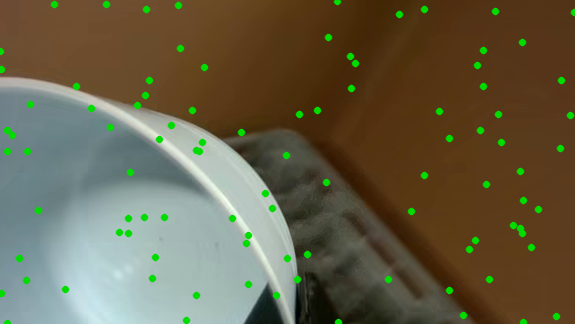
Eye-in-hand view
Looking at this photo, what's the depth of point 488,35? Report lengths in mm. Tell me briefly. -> The depth of point 488,35 is 511 mm.
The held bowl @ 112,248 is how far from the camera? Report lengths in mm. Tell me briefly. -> The held bowl @ 112,248 lies at roughly 138 mm from the camera.
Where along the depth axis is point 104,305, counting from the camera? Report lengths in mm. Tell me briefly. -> The camera sees point 104,305 at a depth of 139 mm.
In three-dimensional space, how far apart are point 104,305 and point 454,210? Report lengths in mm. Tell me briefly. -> Point 454,210 lies at a distance from point 104,305 of about 595 mm.
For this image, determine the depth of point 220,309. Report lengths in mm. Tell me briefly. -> The z-distance from the camera to point 220,309 is 131 mm.
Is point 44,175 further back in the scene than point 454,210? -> No
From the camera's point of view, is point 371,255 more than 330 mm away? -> Yes
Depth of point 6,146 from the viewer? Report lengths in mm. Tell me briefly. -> Relative to the camera, point 6,146 sits at a depth of 107 mm.
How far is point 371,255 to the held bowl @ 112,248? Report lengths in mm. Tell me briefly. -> As the crow flies, point 371,255 to the held bowl @ 112,248 is 422 mm.
